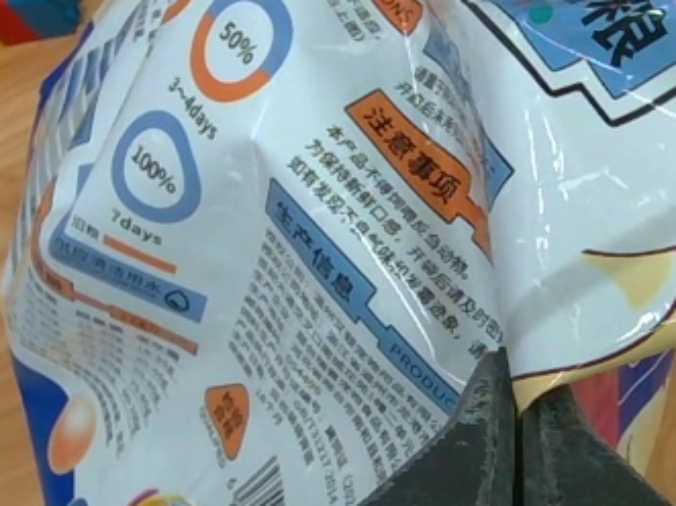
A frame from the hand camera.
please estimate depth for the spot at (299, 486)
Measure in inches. 7.2 in
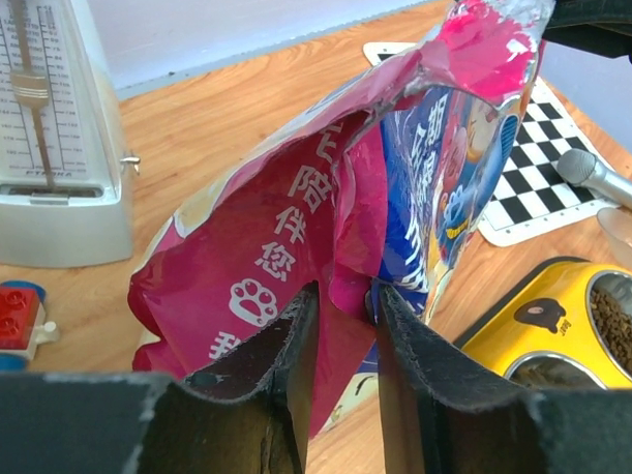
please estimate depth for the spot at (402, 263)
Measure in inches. 5.1 in
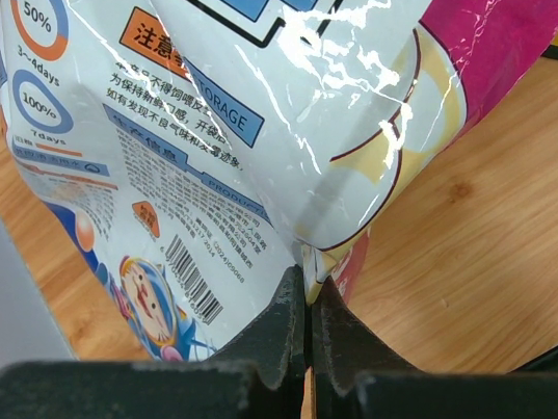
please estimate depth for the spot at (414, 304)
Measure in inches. 12.0 in
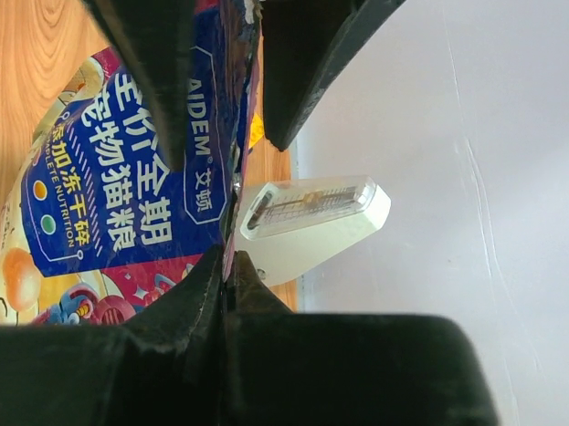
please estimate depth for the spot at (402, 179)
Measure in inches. 18.4 in
